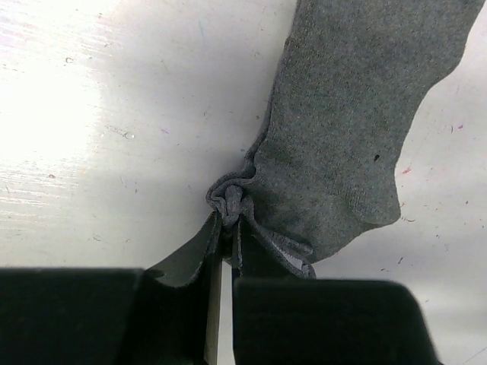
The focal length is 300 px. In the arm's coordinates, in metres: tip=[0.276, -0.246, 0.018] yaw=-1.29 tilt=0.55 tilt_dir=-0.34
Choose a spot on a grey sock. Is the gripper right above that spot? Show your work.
Grey sock: pixel (361, 64)
Going straight down, the gripper lands at: (222, 207)
Error right in the picture ≈ 0.068 m
Error up in the picture ≈ 0.072 m
Picture right, in the arm's axes = (cos(yaw), sin(yaw)) = (cos(-1.29), sin(-1.29)) = (0.277, -0.961)
Picture up, in the arm's axes = (-sin(yaw), cos(yaw)) = (0.961, 0.277)
Move = error right × picture right + error up × picture up = 0.068 × (0.277, -0.961) + 0.072 × (0.961, 0.277) = (0.088, -0.045) m
New position = tip + move = (0.276, -0.246) + (0.088, -0.045) = (0.364, -0.291) m
Length of the move = √(0.088² + (-0.045)²) = 0.099 m
Lined up (within 0.02 m)? 0.099 ≥ 0.02, so no
